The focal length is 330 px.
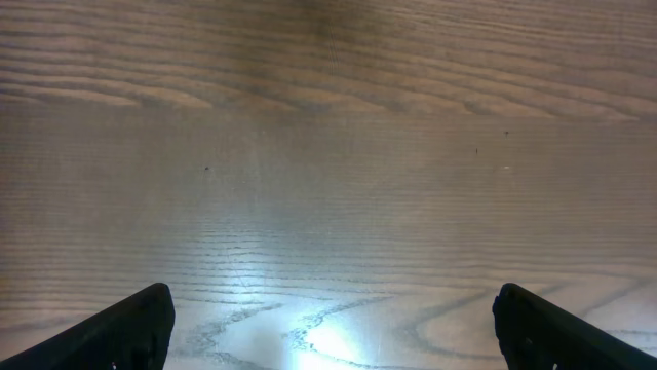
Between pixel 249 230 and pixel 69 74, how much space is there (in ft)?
0.662

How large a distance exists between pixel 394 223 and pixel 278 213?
0.113 m

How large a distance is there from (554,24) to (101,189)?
1.535ft

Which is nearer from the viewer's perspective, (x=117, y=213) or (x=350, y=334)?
(x=117, y=213)

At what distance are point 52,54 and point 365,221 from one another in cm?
30.7

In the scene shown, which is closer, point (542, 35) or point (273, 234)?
point (273, 234)

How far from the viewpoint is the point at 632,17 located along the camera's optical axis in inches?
13.98

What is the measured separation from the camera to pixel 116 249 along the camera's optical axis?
29.2cm

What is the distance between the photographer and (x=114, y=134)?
0.287 metres

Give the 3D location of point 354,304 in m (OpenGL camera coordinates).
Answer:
(0.023, -0.117, -0.327)

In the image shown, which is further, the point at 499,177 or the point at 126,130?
the point at 499,177

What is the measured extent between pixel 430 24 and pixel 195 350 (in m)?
0.383

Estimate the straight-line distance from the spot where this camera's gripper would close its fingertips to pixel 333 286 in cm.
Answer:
23.7

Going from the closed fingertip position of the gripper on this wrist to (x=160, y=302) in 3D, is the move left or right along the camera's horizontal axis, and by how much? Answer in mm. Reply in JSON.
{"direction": "left", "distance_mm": 46}

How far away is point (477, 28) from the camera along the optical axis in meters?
0.330

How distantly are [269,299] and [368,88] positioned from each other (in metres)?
0.220

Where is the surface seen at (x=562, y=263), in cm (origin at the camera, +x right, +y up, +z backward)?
(25.1, -8.5, -35.9)

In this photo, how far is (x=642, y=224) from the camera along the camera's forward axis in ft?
1.218

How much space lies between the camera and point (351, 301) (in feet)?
1.072

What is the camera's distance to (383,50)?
1.041 feet

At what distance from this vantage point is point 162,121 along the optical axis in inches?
11.50

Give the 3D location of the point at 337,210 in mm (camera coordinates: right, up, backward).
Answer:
(6, -23, -319)

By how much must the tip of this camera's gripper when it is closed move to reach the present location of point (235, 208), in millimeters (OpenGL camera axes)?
(-87, 13, -210)

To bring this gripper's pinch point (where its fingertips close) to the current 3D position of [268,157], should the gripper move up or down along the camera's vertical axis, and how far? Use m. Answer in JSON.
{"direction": "up", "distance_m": 0.059}

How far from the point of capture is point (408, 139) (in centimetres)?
32.6
